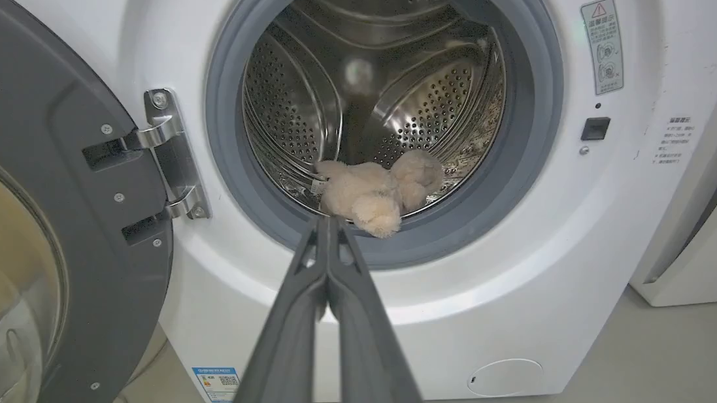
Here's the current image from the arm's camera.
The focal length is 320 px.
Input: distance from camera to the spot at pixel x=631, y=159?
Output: That's 0.325 meters.
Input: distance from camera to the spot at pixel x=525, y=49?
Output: That's 0.283 meters.
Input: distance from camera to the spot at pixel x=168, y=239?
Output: That's 0.304 meters.
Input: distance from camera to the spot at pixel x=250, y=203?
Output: That's 0.351 meters.
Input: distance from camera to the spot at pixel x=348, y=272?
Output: That's 0.082 meters.
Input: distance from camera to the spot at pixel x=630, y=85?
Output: That's 0.304 meters.
